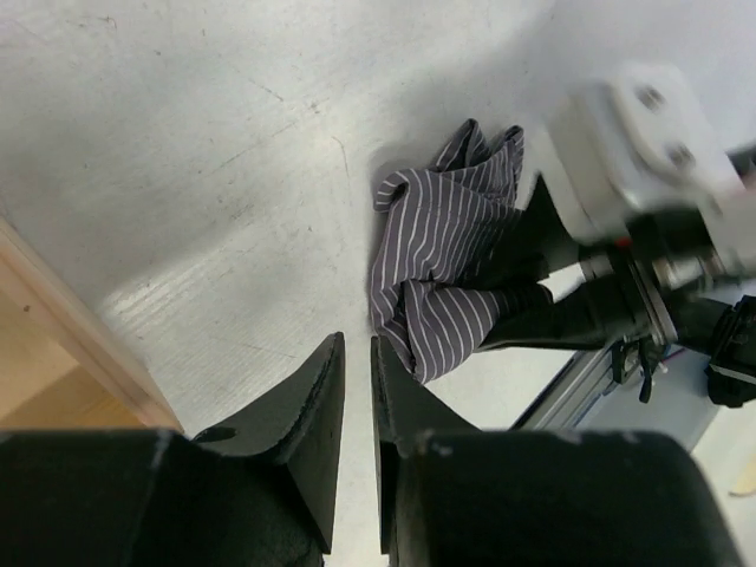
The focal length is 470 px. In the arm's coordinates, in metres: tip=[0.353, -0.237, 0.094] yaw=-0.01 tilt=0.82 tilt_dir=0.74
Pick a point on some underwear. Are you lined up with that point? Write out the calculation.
Underwear: at (443, 253)
Going straight down, the gripper lands at: (256, 275)
Offset right in the image: about 0.107 m
Offset up in the image: about -0.006 m (as if seen from straight overhead; perspective puts the point's pixel above the landing spot)
Image right, in the arm's axes = (cos(yaw), sin(yaw)) = (cos(-0.01), sin(-0.01)) = (1.000, -0.010)
Image up, in the arm's axes = (-sin(yaw), cos(yaw)) = (0.010, 1.000)
Move = offset right * image right + offset up * image up = 0.107 * (1.000, -0.010) + (-0.006) * (0.010, 1.000) = (0.107, -0.007) m
Target = tip + move = (0.353, -0.237) + (0.107, -0.007) = (0.460, -0.244) m
Distance to move = sqrt(0.107^2 + (-0.007)^2) = 0.107 m
Lined up (within 0.02 m)? 0.107 >= 0.02, so no
